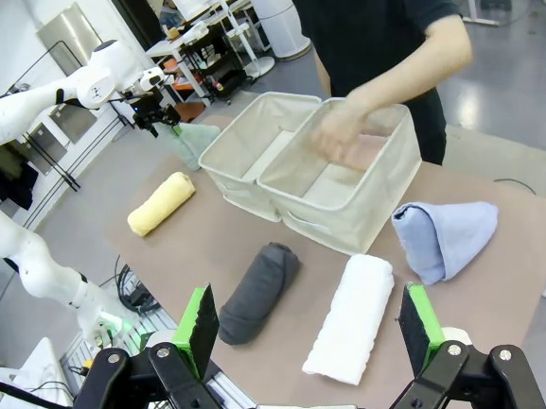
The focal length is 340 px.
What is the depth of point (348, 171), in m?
0.790
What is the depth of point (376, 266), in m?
0.543
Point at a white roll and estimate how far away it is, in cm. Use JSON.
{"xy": [340, 355], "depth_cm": 46.9}
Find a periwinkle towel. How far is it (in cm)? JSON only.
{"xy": [440, 237], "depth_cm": 46.5}
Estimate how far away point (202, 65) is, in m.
2.945
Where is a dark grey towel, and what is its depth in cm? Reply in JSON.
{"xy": [273, 270], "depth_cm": 61.7}
